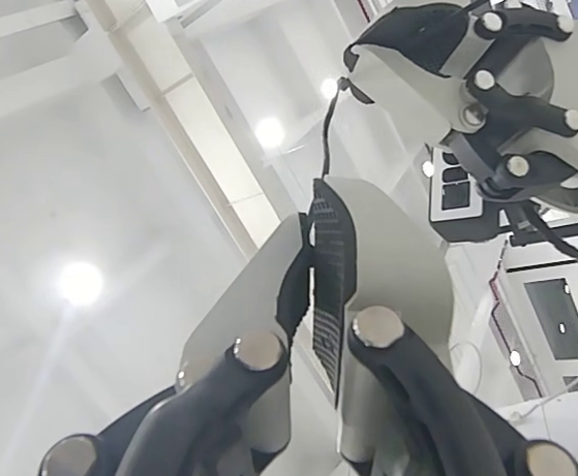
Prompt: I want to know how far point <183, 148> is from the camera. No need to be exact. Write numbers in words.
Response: eleven feet

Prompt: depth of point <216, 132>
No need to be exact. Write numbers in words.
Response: ten feet

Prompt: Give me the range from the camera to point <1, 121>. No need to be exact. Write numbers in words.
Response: nine feet

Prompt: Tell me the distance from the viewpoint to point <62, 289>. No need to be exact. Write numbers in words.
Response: ten feet

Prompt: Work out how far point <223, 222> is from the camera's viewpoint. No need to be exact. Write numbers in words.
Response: eleven feet

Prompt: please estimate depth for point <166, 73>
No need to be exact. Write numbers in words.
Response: ten feet

